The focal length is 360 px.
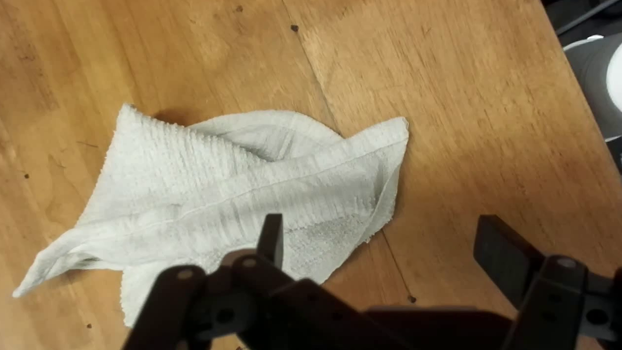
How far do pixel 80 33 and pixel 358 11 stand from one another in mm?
247

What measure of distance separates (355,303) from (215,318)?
177 mm

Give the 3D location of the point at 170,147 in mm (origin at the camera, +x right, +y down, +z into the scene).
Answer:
(-101, -20, 259)

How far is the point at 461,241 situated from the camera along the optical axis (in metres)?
0.240

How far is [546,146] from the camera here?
220 mm

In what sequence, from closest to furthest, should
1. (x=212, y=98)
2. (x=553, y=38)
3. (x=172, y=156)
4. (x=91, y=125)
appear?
(x=553, y=38) < (x=172, y=156) < (x=212, y=98) < (x=91, y=125)

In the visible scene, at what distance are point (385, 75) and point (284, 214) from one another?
0.117 m

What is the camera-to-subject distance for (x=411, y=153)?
24.5cm

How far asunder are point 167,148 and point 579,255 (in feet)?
0.915

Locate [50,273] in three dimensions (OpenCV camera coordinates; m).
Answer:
(-0.233, 0.088, 0.322)

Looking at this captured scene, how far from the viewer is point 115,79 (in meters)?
0.314

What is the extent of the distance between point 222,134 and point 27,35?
0.226 m

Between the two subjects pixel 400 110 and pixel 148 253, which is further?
pixel 148 253

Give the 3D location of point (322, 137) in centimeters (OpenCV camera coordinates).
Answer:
(0.8, -2.7, 25.9)

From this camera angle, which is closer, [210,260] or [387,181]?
[387,181]

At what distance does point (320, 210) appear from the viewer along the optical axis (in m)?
0.244

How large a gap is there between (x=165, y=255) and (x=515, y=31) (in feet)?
0.912

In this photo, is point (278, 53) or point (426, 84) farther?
point (278, 53)

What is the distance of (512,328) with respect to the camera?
0.253 feet

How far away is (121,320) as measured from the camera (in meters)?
0.341

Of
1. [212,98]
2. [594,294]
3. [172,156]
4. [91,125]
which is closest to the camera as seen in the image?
[594,294]

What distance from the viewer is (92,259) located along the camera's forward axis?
33.4cm

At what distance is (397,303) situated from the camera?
259 mm
